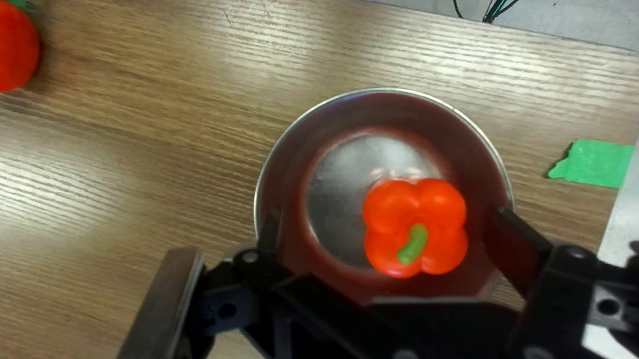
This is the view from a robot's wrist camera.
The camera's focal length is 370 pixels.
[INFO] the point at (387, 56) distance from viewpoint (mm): 210
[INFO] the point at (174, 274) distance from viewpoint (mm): 103
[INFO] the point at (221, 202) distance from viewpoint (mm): 227
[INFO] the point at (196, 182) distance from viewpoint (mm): 228
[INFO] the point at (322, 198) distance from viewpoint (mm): 219
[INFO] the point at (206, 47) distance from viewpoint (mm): 222
